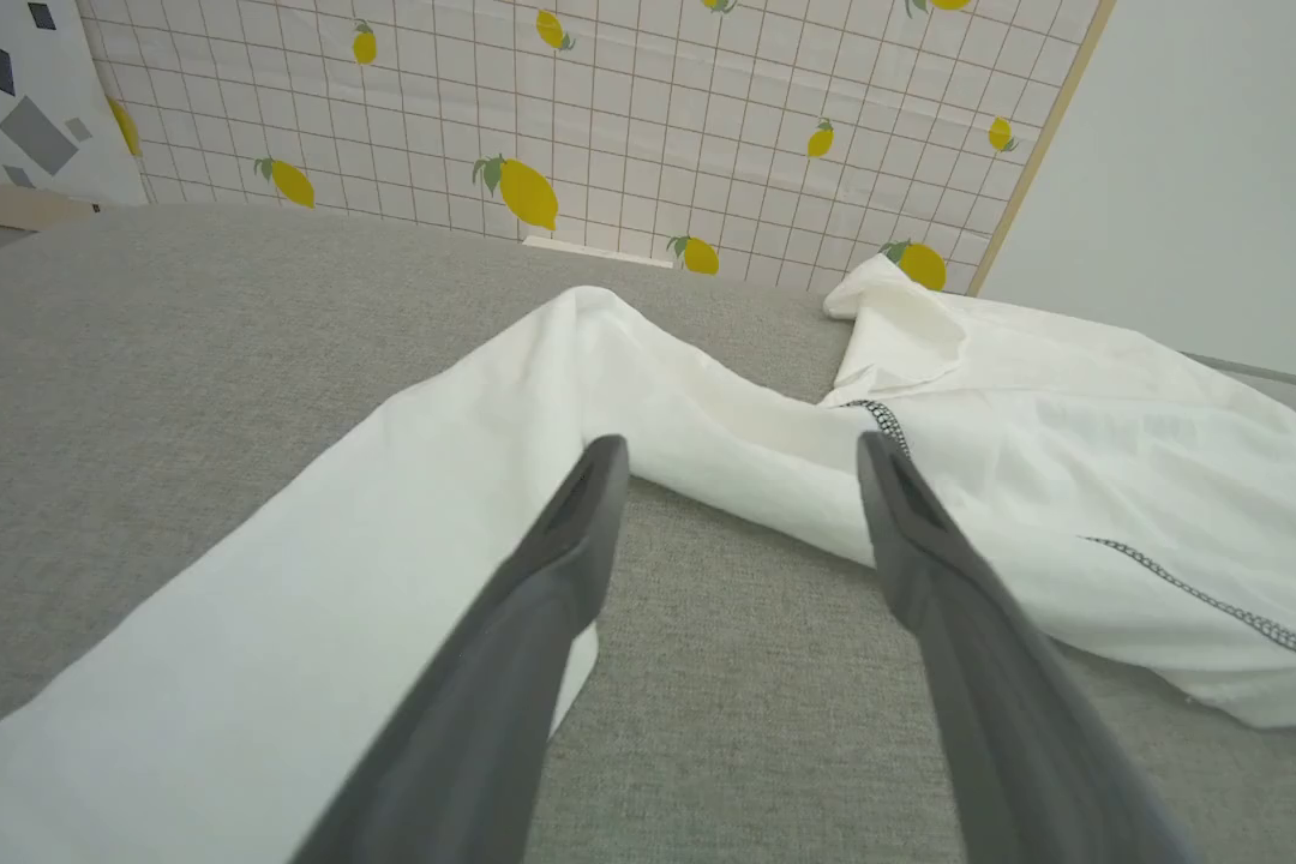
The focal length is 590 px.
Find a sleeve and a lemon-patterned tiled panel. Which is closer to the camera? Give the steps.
Sleeve: pixel (317, 600), depth ~ 15.7 cm
Lemon-patterned tiled panel: pixel (628, 108), depth ~ 76.4 cm
Compare the depths: 15.7 < 76.4
Answer: sleeve
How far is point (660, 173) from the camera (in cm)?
81.3
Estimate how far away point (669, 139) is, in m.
0.787
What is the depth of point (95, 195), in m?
0.830
